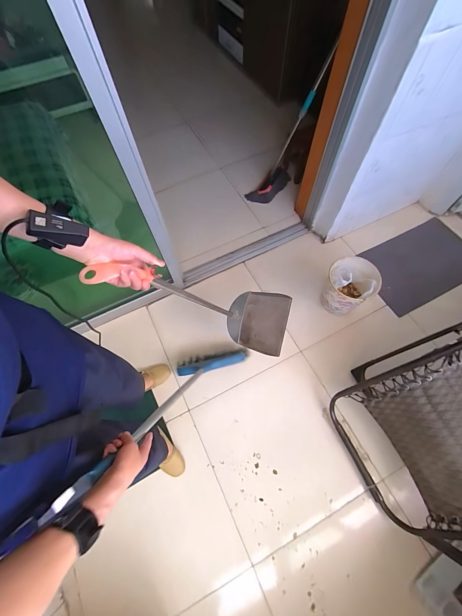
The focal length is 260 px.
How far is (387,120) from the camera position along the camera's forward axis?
103.3 centimetres

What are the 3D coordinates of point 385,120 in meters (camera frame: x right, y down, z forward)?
(0.606, -0.733, 1.028)

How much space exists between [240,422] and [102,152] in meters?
1.944

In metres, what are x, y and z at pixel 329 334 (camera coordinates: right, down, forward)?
(0.525, 0.140, 1.393)

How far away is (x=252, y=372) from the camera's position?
4.311 ft

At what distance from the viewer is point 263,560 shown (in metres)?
1.035

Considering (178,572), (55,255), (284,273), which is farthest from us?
(284,273)

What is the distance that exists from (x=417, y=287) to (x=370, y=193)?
55.6cm

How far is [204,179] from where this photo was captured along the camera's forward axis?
184.8cm

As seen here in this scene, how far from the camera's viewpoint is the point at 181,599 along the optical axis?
0.986 m

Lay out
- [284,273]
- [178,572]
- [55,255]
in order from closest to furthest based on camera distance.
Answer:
[178,572] < [55,255] < [284,273]

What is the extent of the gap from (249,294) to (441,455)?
83.8cm

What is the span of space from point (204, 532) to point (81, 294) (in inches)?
47.04

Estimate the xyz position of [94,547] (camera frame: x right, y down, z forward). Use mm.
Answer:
(-546, 960, 1050)

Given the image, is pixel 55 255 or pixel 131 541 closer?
pixel 131 541

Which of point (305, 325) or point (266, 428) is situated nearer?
point (266, 428)

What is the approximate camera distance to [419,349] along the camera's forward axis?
3.315 ft

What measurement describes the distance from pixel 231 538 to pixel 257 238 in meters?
1.493

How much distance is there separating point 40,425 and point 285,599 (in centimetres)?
122.7

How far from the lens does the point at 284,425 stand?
4.010 ft

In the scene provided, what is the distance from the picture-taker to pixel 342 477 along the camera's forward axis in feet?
3.610

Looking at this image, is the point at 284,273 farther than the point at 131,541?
Yes

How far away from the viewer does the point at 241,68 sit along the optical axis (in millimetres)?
2173
